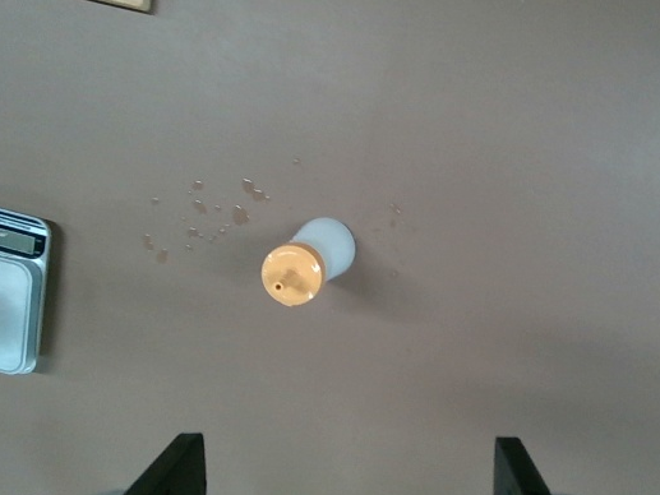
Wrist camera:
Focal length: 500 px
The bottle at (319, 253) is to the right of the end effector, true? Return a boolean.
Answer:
False
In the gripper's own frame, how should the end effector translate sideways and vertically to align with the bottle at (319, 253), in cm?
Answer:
4.7 cm left, 3.9 cm up
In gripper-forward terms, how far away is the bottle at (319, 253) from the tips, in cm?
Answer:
29.6 cm
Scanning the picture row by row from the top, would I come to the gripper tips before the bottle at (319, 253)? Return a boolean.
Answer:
False
